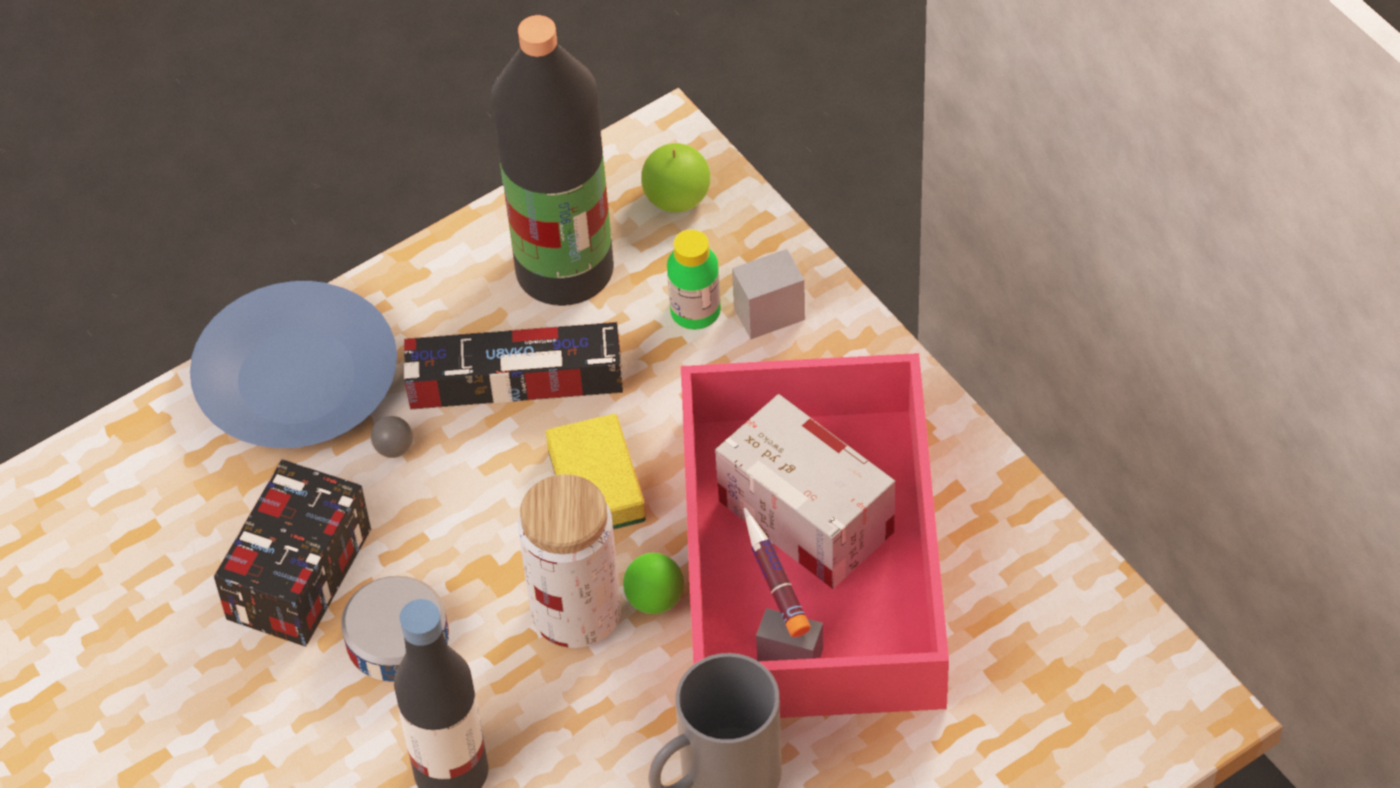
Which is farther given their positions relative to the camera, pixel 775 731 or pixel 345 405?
pixel 345 405

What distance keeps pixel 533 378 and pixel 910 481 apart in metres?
0.333

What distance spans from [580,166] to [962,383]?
95.5 centimetres

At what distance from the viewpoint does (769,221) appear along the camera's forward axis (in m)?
2.921

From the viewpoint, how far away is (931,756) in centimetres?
259.6

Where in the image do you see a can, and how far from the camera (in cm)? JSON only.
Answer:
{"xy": [381, 625], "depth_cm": 264.6}

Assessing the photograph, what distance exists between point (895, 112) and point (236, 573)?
150.9cm

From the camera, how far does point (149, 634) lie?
2.691 metres

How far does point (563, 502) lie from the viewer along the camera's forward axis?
2566 mm

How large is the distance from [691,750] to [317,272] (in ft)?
4.736

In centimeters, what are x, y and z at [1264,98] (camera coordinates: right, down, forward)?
(47.2, -24.7, 273.8)

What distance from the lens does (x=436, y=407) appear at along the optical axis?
2813 mm

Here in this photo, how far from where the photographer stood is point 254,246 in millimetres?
3852

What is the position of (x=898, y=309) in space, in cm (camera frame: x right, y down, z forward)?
(22.8, -9.7, 376.1)

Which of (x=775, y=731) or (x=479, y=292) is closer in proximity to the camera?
(x=775, y=731)

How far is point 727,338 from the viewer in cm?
284.6

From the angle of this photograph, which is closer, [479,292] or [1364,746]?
[479,292]

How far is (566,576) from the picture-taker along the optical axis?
101.32 inches
